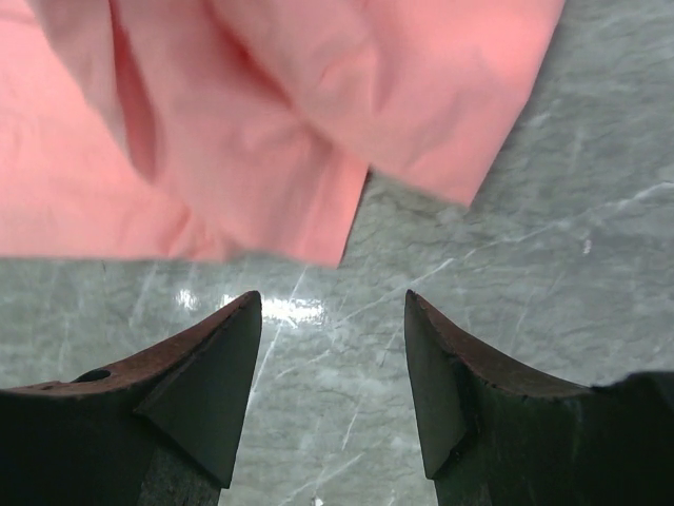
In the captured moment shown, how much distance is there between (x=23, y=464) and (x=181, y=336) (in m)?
0.055

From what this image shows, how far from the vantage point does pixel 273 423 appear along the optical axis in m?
0.305

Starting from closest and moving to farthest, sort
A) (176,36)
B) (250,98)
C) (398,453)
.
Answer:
(176,36) → (250,98) → (398,453)

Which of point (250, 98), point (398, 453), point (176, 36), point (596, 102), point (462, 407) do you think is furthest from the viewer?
point (398, 453)

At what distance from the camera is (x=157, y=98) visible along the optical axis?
0.202 meters

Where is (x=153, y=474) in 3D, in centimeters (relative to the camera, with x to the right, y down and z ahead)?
(-3.3, 3.9, 7.1)

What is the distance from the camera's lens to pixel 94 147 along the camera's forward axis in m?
0.297

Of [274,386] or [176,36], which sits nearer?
[176,36]

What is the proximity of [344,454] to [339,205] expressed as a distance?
0.594 feet

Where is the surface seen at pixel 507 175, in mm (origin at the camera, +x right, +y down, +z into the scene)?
(102, -47, 259)

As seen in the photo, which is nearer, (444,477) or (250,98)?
(444,477)

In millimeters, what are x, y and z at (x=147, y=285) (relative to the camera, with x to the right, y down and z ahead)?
(-146, 25, 306)

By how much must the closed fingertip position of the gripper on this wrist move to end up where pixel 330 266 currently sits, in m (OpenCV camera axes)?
(-0.005, -0.008, 0.134)

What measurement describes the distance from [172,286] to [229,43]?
17.5 cm

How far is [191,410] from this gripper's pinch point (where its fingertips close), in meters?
0.071

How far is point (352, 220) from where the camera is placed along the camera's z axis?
0.273 m

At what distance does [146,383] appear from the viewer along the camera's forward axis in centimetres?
7.1

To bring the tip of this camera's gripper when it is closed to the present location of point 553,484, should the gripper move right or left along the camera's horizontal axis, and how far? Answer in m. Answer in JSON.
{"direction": "right", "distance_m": 0.030}

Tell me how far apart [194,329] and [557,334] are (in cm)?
24.2

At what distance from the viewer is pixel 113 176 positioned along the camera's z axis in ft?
0.975

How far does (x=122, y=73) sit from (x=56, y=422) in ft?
0.622

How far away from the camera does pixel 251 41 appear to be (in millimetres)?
206

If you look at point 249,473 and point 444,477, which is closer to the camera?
point 444,477

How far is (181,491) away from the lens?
82 millimetres

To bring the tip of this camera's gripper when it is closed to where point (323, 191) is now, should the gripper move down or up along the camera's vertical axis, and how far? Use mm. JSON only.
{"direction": "up", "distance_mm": 56}

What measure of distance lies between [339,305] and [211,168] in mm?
124

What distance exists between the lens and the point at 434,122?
0.231m
